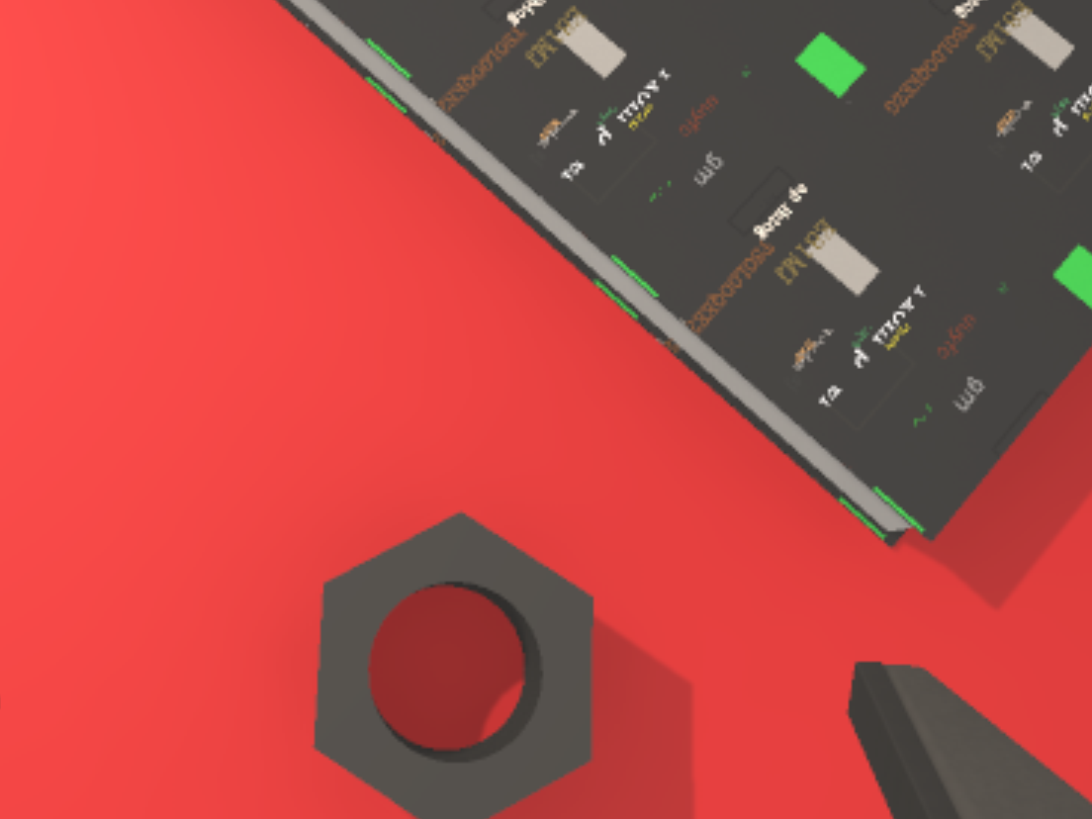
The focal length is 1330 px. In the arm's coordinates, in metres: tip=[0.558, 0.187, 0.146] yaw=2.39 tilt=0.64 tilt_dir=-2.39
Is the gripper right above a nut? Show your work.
Nut: pixel (538, 710)
Spot straight below the gripper: (390, 657)
Error right in the image ≈ 0.020 m
Error up in the image ≈ -0.007 m
Image right, in the arm's axes = (cos(yaw), sin(yaw)) = (cos(2.39), sin(2.39)) = (-0.731, 0.683)
Image up, in the arm's axes = (-sin(yaw), cos(yaw)) = (-0.683, -0.731)
Move = error right * image right + error up * image up = 0.020 * (-0.731, 0.683) + (-0.007) * (-0.683, -0.731) = (-0.010, 0.019) m
Target = tip + move = (0.558, 0.187) + (-0.010, 0.019) = (0.548, 0.206) m
Length of the move = sqrt((-0.010)^2 + 0.019^2) = 0.021 m
Lined up (within 0.02 m)? 0.021 >= 0.02, so no
